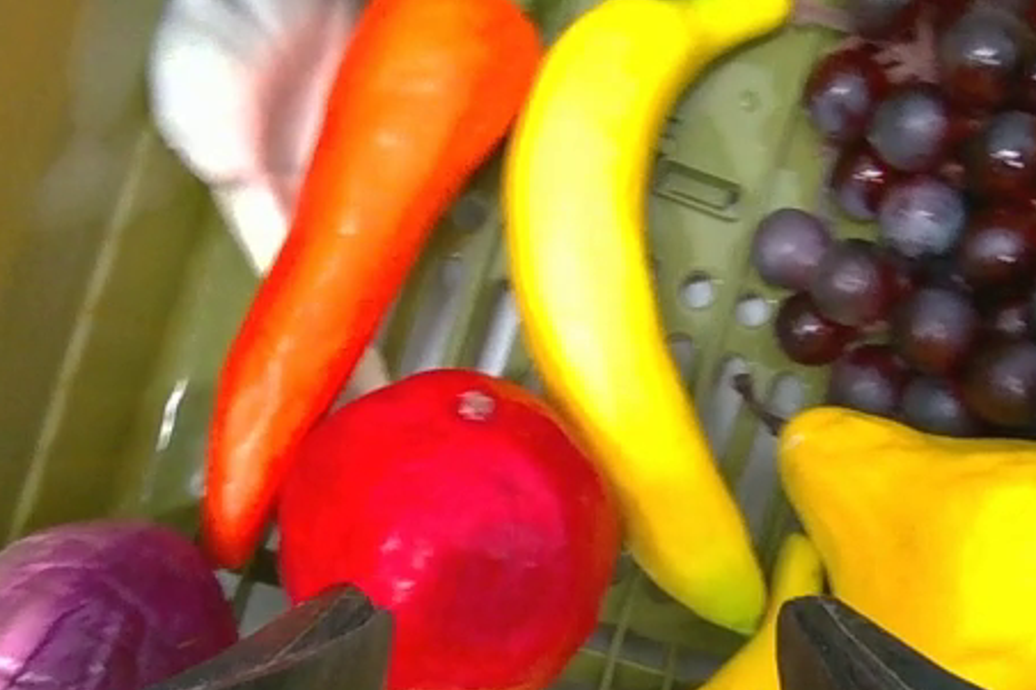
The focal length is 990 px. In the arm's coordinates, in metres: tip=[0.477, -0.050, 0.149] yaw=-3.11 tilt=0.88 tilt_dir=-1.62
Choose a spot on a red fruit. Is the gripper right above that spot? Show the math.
Red fruit: pixel (443, 498)
Spot straight below the gripper: (558, 576)
Error right in the picture: about -0.023 m
Error up in the picture: about 0.015 m
Picture right, in the arm's axes = (cos(yaw), sin(yaw)) = (cos(-3.11), sin(-3.11)) = (-1.000, -0.032)
Picture up, in the arm's axes = (-sin(yaw), cos(yaw)) = (0.032, -1.000)
Move = error right * picture right + error up * picture up = -0.023 * (-1.000, -0.032) + 0.015 * (0.032, -1.000) = (0.023, -0.014) m
Goal = tip + move = (0.477, -0.050) + (0.023, -0.014) = (0.500, -0.064) m
Length of the move = sqrt(0.023^2 + (-0.014)^2) = 0.027 m
Lined up (within 0.02 m)? 0.027 >= 0.02, so no
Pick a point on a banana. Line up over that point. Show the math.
Banana: pixel (640, 44)
Spot straight below the gripper: (558, 576)
Error right in the picture: about 0.020 m
Error up in the picture: about 0.122 m
Picture right, in the arm's axes = (cos(yaw), sin(yaw)) = (cos(-3.11), sin(-3.11)) = (-1.000, -0.032)
Picture up, in the arm's axes = (-sin(yaw), cos(yaw)) = (0.032, -1.000)
Move = error right * picture right + error up * picture up = 0.020 * (-1.000, -0.032) + 0.122 * (0.032, -1.000) = (-0.016, -0.123) m
Goal = tip + move = (0.477, -0.050) + (-0.016, -0.123) = (0.461, -0.173) m
Length of the move = sqrt((-0.016)^2 + (-0.123)^2) = 0.124 m
Lined up before the move (within 0.02 m)? 0.124 >= 0.02, so no
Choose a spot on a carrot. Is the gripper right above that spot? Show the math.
Carrot: pixel (443, 49)
Spot straight below the gripper: (558, 576)
Error right in the picture: about -0.025 m
Error up in the picture: about 0.112 m
Picture right, in the arm's axes = (cos(yaw), sin(yaw)) = (cos(-3.11), sin(-3.11)) = (-1.000, -0.032)
Picture up, in the arm's axes = (-sin(yaw), cos(yaw)) = (0.032, -1.000)
Move = error right * picture right + error up * picture up = -0.025 * (-1.000, -0.032) + 0.112 * (0.032, -1.000) = (0.029, -0.111) m
Goal = tip + move = (0.477, -0.050) + (0.029, -0.111) = (0.506, -0.161) m
Length of the move = sqrt(0.029^2 + (-0.111)^2) = 0.115 m
Lined up (within 0.02 m)? 0.115 >= 0.02, so no
